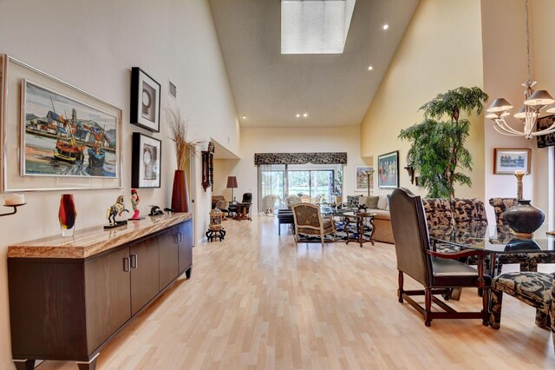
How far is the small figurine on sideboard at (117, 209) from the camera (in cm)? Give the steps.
Endpoints: (122, 195), (109, 227)
Actual size ≈ 30.1 cm
Size in pixels = √((122 - 109)² + (227 - 195)²) = 35 px
Focal length ≈ 270 px
Distance = focal length · actual size / size in pixels = 270 · 30.1 / 35 = 232.2 cm
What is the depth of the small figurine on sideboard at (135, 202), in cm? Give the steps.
Endpoints: (135, 188), (135, 219)
Actual size ≈ 32.2 cm
Size in pixels = 219 - 188 = 31 px
Distance = focal length · actual size / size in pixels = 270 · 32.2 / 31 = 280.5 cm
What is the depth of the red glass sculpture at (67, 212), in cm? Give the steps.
Endpoints: (67, 193), (67, 235)
Actual size ≈ 28.0 cm
Size in pixels = 235 - 193 = 42 px
Distance = focal length · actual size / size in pixels = 270 · 28.0 / 42 = 180.0 cm
